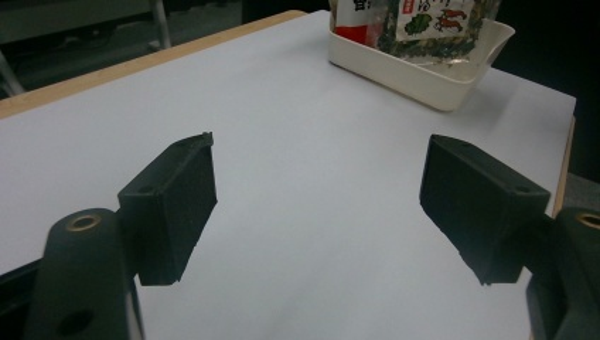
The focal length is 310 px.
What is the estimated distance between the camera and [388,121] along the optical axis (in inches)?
15.57

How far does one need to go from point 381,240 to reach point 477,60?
364mm

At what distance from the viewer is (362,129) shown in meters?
0.38

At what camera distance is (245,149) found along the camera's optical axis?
32.9 cm

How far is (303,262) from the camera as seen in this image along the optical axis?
0.791ft

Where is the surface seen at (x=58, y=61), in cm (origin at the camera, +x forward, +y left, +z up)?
(166.1, 131.2, 58.9)

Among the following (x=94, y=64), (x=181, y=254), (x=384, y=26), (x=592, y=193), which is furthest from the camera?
(x=94, y=64)

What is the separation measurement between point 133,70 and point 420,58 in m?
0.43

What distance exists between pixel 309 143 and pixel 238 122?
88 millimetres

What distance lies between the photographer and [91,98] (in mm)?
366

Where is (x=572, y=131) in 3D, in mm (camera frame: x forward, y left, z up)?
(433, -390, 55)

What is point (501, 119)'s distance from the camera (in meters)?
0.43

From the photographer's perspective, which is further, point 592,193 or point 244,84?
point 592,193

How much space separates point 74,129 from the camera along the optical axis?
325 mm

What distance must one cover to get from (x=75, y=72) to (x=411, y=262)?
1.93m

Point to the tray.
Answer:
(425, 70)

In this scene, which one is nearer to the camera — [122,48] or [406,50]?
[406,50]

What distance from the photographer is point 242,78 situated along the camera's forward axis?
434 millimetres
